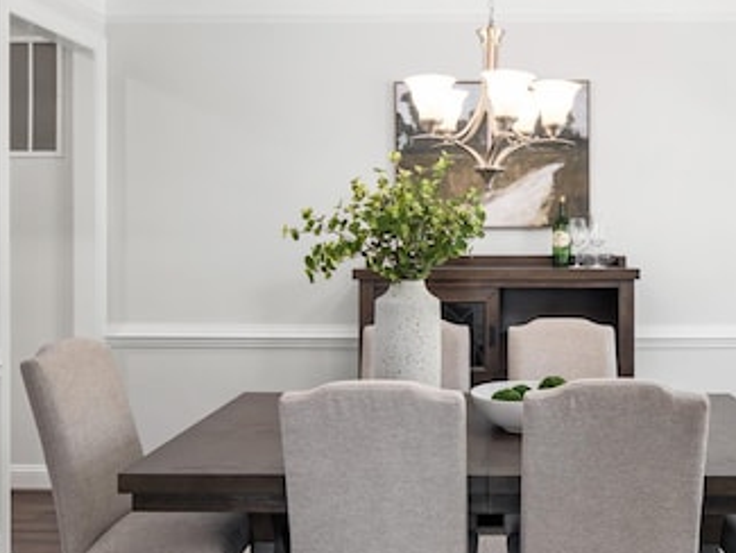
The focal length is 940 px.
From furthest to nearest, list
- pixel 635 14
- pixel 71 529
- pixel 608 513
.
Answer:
pixel 635 14 → pixel 71 529 → pixel 608 513

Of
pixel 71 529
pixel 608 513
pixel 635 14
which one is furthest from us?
pixel 635 14

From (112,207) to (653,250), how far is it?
8.81 feet

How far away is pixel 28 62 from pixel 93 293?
1.20 m

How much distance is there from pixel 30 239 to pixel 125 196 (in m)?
0.52

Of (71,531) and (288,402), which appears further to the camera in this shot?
(71,531)

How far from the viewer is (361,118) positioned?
15.4 feet

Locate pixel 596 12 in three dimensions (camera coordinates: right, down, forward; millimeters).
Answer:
(1121, -1296, 4503)

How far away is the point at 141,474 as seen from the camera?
2305 mm

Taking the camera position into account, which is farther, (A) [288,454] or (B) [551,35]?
(B) [551,35]

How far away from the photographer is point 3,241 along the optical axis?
3941 mm

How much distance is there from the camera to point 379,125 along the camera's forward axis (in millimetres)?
4672

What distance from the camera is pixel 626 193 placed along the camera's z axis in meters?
4.51

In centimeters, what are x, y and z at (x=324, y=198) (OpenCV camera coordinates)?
(-20, -39, 472)

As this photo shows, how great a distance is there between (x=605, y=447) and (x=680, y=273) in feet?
8.81

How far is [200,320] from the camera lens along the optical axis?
4827mm

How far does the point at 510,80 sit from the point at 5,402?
2464 mm

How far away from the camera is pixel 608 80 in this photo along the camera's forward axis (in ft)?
14.8

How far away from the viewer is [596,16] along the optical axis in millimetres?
4507

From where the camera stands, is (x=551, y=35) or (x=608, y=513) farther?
(x=551, y=35)

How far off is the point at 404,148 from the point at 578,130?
2.82ft

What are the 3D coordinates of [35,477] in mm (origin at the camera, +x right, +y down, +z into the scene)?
(-1635, 995, 4986)

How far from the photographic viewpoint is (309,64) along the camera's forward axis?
472 cm
